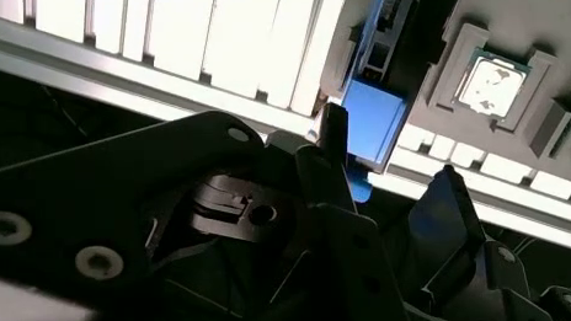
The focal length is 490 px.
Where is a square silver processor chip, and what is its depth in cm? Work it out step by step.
Pixel: (491, 85)
Endpoints: (478, 111), (504, 59)
Apparent size = √((504 − 478)² + (111 − 59)²) = 58 px
Actual size ≈ 3.5 cm
Distance = focal length × actual size / apparent size = 490 × 3.5 / 58 = 29.6 cm
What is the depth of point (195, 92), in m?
0.337
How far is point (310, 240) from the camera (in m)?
0.096
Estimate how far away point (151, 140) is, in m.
0.093
